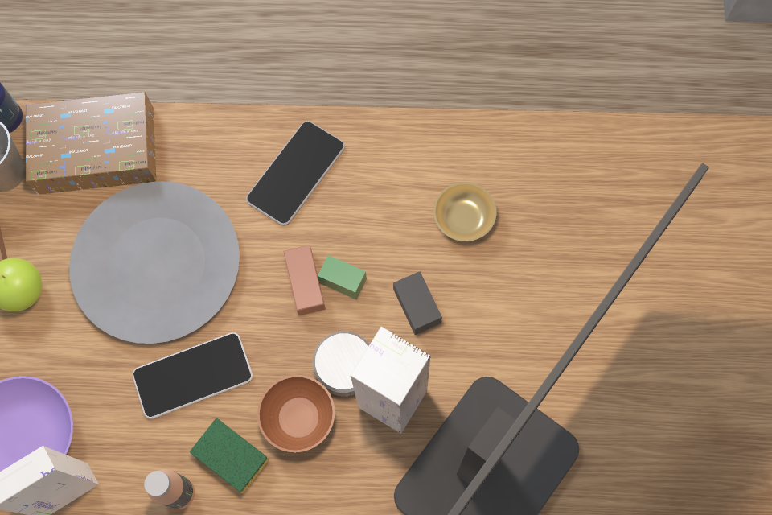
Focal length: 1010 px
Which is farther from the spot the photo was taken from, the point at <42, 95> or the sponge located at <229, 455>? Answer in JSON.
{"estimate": "point at <42, 95>"}

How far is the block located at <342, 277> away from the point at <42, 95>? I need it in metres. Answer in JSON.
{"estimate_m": 1.40}

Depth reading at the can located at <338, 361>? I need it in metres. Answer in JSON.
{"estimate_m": 1.36}

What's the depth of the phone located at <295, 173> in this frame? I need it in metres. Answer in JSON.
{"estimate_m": 1.48}

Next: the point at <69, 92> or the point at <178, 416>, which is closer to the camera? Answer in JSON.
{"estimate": "point at <178, 416>"}

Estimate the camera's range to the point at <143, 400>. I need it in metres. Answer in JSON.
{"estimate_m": 1.38}

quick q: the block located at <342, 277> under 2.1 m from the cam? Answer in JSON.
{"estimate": true}

